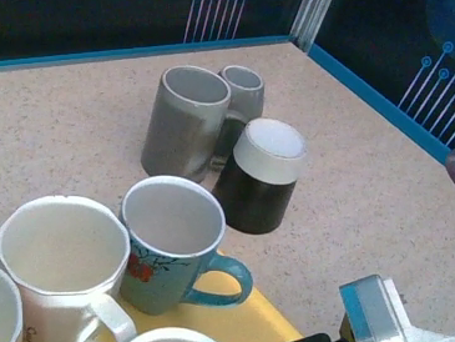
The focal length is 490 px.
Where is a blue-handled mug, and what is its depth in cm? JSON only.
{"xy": [173, 221], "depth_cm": 41.6}
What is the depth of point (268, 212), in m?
0.52
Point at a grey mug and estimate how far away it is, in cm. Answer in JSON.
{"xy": [193, 96], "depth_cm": 51.6}
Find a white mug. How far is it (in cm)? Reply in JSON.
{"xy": [64, 244], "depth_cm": 34.0}
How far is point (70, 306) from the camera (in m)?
0.29
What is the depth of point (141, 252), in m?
0.35
